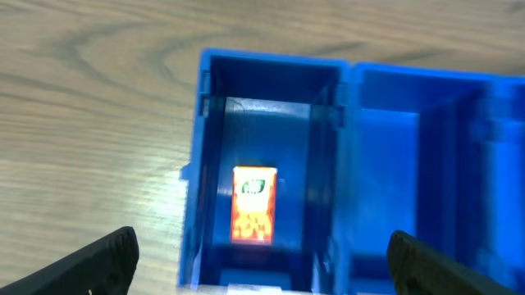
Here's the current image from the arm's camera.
1. Is the gripper's aim off the orange box at x=254, y=179 by no more than 17 mm?
no
2. Determine the axial distance between the fingertips and the blue tray at x=389, y=140.
roughly 168 mm
3. Does reaching the blue tray at x=389, y=140 mean moving the hand left or right?
right
4. From the tips of the fingers, how far forward along the approach axis is the orange box at x=254, y=179?
roughly 104 mm
